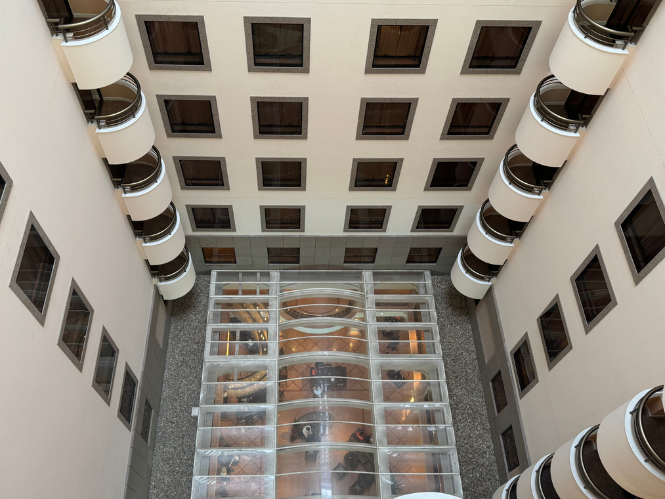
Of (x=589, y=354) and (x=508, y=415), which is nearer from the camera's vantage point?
(x=589, y=354)

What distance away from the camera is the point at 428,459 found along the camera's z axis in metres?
15.0

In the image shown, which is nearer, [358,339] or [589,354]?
[589,354]

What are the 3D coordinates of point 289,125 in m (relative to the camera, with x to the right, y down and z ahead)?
(-1.12, -3.24, 14.82)

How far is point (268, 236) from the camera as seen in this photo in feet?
57.4

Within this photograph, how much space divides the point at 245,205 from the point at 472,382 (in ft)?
28.7

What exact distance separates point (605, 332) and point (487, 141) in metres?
6.12

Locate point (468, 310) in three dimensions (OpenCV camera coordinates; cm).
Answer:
(449, 203, 1872)

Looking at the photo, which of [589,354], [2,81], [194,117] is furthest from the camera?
[194,117]

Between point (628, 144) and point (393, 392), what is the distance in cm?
881

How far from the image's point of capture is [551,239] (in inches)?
542

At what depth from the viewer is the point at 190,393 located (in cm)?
1665

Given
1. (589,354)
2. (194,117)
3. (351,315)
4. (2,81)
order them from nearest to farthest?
(2,81) → (589,354) → (194,117) → (351,315)

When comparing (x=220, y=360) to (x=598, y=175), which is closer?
(x=598, y=175)

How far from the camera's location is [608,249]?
37.5 ft

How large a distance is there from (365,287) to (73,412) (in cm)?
960

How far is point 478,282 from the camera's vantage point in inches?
665

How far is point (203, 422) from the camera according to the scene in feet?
50.5

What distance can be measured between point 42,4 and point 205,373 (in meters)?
10.1

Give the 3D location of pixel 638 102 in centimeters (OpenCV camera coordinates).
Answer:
(573, -275, 1078)

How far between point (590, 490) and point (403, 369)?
7.71m

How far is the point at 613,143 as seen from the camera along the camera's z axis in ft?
37.7

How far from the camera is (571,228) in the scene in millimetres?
12864
